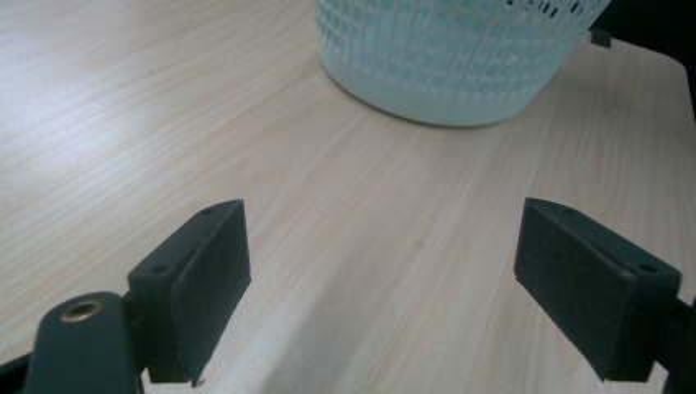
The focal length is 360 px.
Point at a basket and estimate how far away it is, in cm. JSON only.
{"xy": [452, 63], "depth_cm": 20.8}
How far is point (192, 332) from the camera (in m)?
0.07
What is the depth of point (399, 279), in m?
0.17
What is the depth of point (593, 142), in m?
0.27
